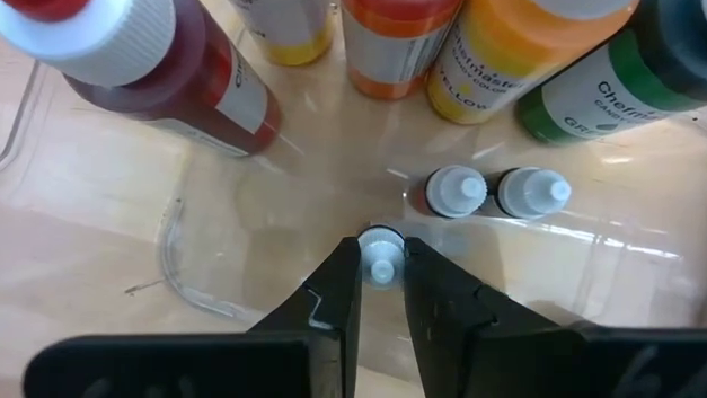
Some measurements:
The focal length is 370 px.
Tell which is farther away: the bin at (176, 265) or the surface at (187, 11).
the bin at (176, 265)
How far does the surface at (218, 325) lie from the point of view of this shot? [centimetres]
~15.9 cm
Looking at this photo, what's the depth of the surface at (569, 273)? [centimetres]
~15.7 cm
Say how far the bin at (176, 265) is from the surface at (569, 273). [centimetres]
~17.1 cm
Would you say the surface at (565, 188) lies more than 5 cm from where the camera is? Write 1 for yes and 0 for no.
1
